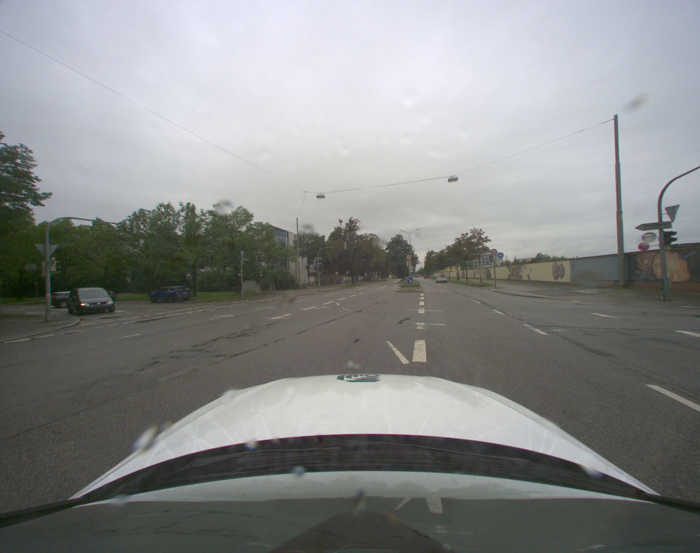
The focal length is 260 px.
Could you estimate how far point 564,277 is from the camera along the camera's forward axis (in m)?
24.4

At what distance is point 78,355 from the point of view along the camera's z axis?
6331 millimetres

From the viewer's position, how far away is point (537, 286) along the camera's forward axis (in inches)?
943

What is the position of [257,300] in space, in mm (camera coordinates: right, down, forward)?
(-8665, 2293, 23367)

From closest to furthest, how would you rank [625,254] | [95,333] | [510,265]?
[95,333] < [625,254] < [510,265]

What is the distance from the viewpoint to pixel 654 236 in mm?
12257

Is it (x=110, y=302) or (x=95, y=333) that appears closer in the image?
(x=95, y=333)

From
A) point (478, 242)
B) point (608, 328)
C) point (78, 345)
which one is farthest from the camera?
point (478, 242)

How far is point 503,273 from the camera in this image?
41.5m

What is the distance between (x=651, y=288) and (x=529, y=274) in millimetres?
16391

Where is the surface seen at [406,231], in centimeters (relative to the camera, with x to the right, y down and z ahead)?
(1000, -827, 5080)

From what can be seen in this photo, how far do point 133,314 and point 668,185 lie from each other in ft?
96.3

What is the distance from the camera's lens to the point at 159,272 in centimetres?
4544

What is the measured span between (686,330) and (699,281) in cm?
1116

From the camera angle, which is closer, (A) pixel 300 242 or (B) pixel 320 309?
(B) pixel 320 309

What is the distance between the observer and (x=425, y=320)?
862 cm

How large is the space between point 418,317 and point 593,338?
15.3 ft

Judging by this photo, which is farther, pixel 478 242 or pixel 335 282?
pixel 335 282

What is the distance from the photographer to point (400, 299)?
16.5 m

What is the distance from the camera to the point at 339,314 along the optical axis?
1095 centimetres

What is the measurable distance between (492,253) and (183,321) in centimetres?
2553

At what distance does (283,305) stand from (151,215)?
20.9m

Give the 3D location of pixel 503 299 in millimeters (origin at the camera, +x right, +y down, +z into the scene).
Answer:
(8750, 1429, 15379)
